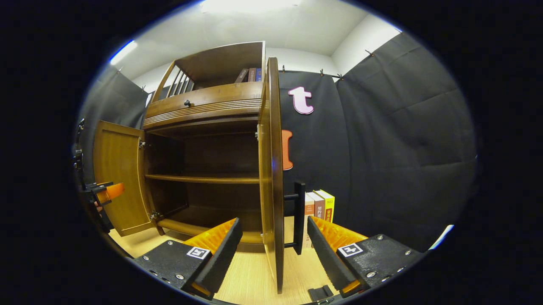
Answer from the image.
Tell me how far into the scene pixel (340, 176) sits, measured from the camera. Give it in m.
0.927 m.

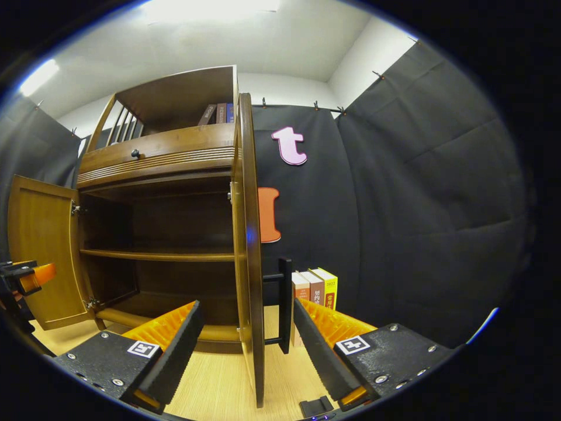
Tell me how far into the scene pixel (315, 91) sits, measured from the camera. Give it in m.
1.683 m.

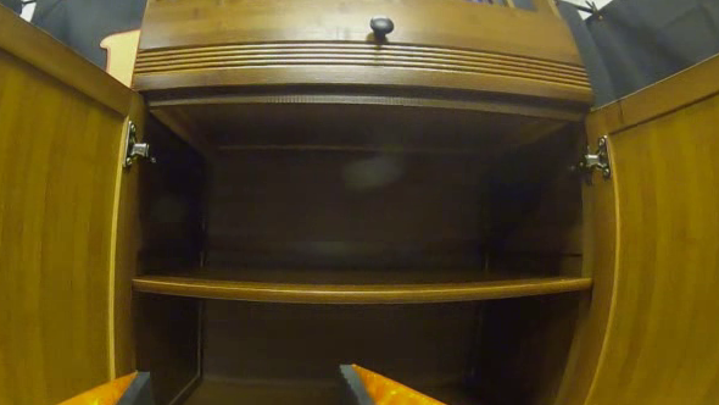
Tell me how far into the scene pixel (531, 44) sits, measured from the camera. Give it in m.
0.435 m.

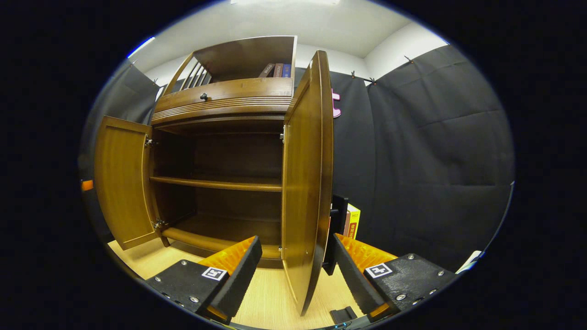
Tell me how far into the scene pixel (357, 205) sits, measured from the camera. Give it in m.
0.940 m.

